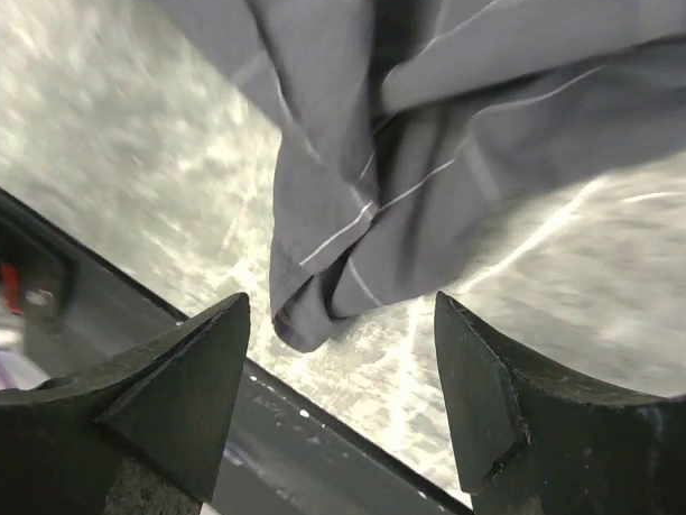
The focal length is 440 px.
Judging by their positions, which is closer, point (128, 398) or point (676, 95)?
point (128, 398)

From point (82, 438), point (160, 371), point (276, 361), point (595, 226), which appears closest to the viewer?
point (82, 438)

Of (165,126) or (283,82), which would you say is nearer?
(283,82)

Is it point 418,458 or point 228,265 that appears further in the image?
point 228,265

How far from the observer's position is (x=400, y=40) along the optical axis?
16.7 cm

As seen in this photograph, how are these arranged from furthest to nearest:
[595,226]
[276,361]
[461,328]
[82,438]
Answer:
[276,361], [595,226], [461,328], [82,438]

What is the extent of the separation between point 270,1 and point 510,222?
13.5cm

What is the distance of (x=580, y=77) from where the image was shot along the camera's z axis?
0.521 feet

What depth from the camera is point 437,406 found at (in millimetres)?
225

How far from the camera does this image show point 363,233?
0.192 meters

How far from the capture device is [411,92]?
0.167 metres

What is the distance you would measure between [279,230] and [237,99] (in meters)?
0.089

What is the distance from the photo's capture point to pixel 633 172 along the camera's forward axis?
16.8 cm

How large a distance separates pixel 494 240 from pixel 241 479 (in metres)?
0.228

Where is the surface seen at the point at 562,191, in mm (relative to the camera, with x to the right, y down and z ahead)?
(92, -28, 181)

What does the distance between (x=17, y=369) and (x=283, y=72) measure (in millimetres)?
396

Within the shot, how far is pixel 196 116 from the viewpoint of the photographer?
0.856ft

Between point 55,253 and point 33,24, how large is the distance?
164 millimetres

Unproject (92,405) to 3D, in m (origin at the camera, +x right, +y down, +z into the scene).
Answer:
(-0.035, 0.021, 0.063)

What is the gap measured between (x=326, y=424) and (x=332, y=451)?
0.016 metres

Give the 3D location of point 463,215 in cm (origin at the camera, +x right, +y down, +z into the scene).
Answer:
(5.1, -1.8, 18.6)

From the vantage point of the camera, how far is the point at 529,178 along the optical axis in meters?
0.178

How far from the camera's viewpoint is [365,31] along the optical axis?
0.153 metres
